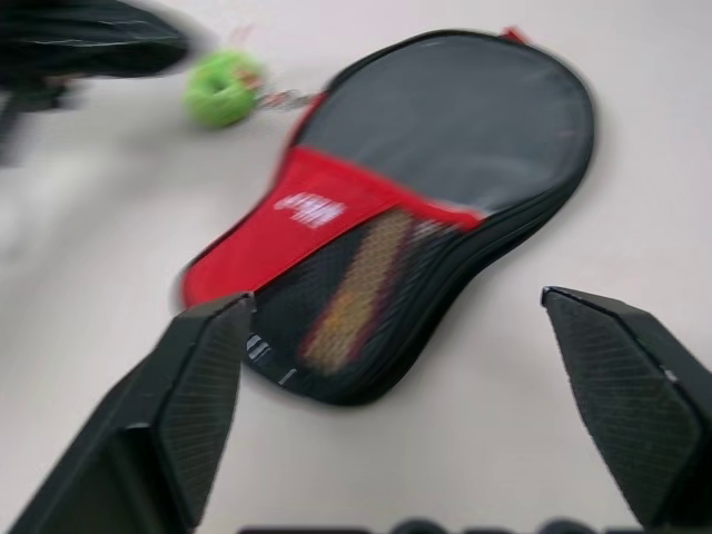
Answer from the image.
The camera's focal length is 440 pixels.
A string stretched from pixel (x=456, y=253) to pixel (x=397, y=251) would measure 1 inch.
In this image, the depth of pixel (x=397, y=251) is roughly 9 inches.
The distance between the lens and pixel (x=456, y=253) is 9 inches.
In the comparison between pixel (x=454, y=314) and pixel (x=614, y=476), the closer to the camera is pixel (x=614, y=476).
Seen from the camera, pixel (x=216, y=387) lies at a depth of 3 inches.
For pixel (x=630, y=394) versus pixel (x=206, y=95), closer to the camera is pixel (x=630, y=394).
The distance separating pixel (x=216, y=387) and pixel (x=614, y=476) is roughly 3 inches.
